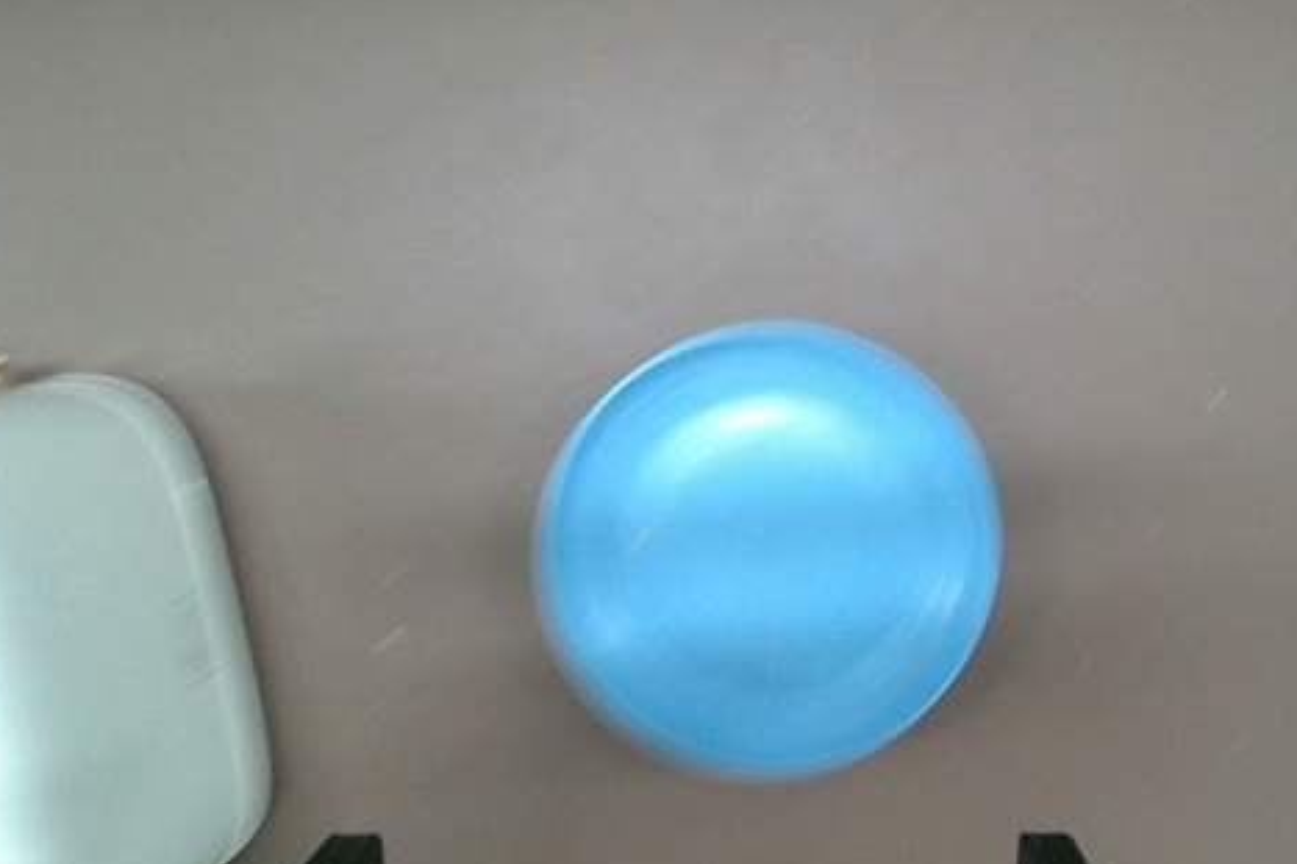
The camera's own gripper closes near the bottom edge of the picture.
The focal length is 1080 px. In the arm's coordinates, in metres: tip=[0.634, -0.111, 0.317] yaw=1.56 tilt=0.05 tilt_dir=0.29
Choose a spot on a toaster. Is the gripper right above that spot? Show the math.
Toaster: at (48, 701)
Where the gripper would land: (740, 494)
Gap right in the image ≈ -0.232 m
Gap up in the image ≈ -0.045 m
Image right, in the arm's axes = (cos(yaw), sin(yaw)) = (cos(1.56), sin(1.56)) = (0.011, 1.000)
Image up, in the arm's axes = (-sin(yaw), cos(yaw)) = (-1.000, 0.011)
Move = gap right × image right + gap up × image up = -0.232 × (0.011, 1.000) + (-0.045) × (-1.000, 0.011) = (0.042, -0.232) m
Target = tip + move = (0.634, -0.111) + (0.042, -0.232) = (0.676, -0.343) m
Distance to move = √(0.042² + (-0.232)²) = 0.236 m
Lined up (within 0.02 m)? 0.236 ≥ 0.02, so no
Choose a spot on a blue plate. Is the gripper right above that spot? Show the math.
Blue plate: at (770, 548)
Where the gripper would land: (740, 494)
Gap right in the image ≈ 0.013 m
Gap up in the image ≈ -0.025 m
Image right, in the arm's axes = (cos(yaw), sin(yaw)) = (cos(1.56), sin(1.56)) = (0.011, 1.000)
Image up, in the arm's axes = (-sin(yaw), cos(yaw)) = (-1.000, 0.011)
Move = gap right × image right + gap up × image up = 0.013 × (0.011, 1.000) + (-0.025) × (-1.000, 0.011) = (0.025, 0.013) m
Target = tip + move = (0.634, -0.111) + (0.025, 0.013) = (0.659, -0.098) m
Distance to move = √(0.025² + 0.013²) = 0.028 m
Lined up (within 0.02 m)? 0.028 ≥ 0.02, so no
